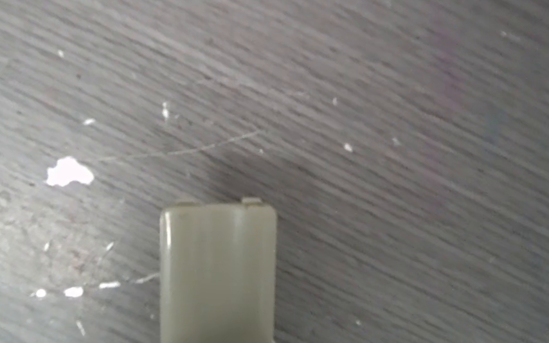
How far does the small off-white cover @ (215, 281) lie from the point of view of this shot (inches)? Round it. around 3 inches
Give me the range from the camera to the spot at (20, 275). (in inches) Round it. around 4 inches
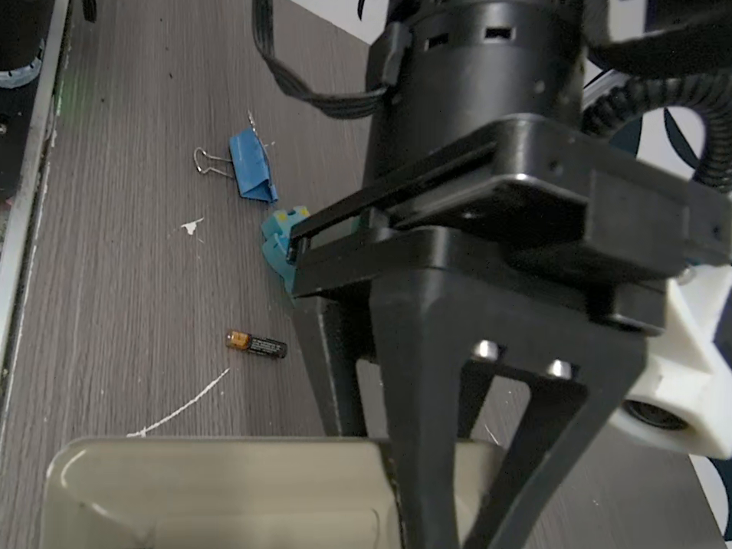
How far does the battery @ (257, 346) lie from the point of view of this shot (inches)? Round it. around 13 inches
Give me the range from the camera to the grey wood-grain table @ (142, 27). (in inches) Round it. around 16 inches
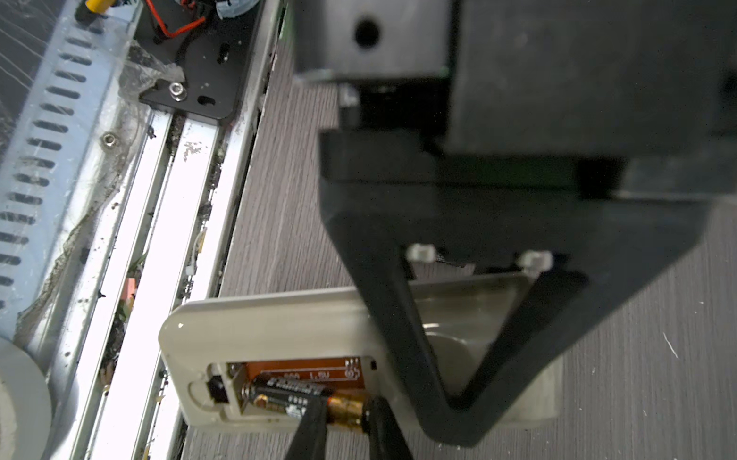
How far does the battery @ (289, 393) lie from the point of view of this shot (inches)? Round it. around 4 inches
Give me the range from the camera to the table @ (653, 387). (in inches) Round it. around 11 inches
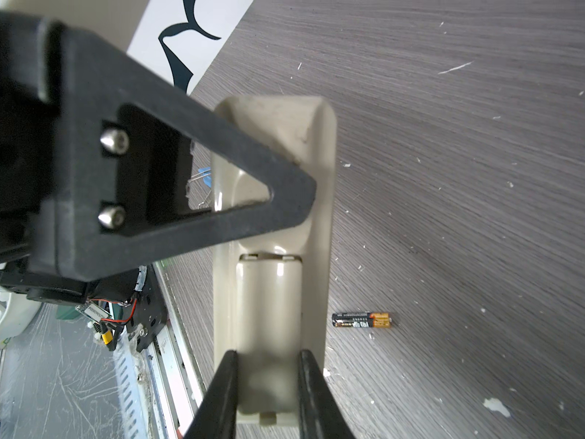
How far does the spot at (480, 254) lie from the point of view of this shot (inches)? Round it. around 7 inches
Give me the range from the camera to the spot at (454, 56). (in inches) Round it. around 9 inches
